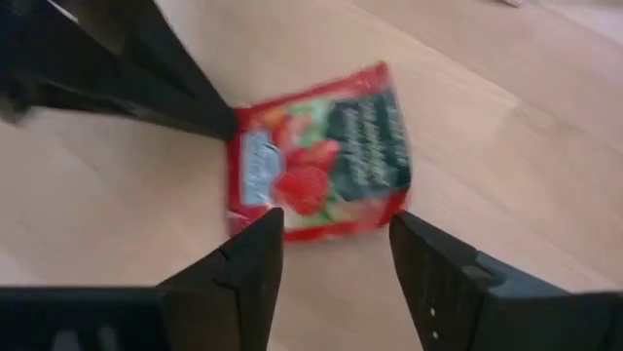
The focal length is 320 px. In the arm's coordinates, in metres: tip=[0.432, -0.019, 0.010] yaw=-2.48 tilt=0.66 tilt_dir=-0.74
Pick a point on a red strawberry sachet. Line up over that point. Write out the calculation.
Red strawberry sachet: at (318, 155)
Where the gripper would land: (342, 233)
Gap right in the image ≈ -0.009 m
Gap up in the image ≈ 0.032 m
Image right, in the arm's axes = (cos(yaw), sin(yaw)) = (cos(-2.48), sin(-2.48)) = (-0.789, -0.614)
Image up, in the arm's axes = (-sin(yaw), cos(yaw)) = (0.614, -0.789)
Move = gap right × image right + gap up × image up = -0.009 × (-0.789, -0.614) + 0.032 × (0.614, -0.789) = (0.027, -0.020) m
Goal = tip + move = (0.432, -0.019) + (0.027, -0.020) = (0.459, -0.039) m
Length of the move = √(0.027² + (-0.020)²) = 0.034 m
Already lined up (within 0.02 m)? 0.034 ≥ 0.02, so no
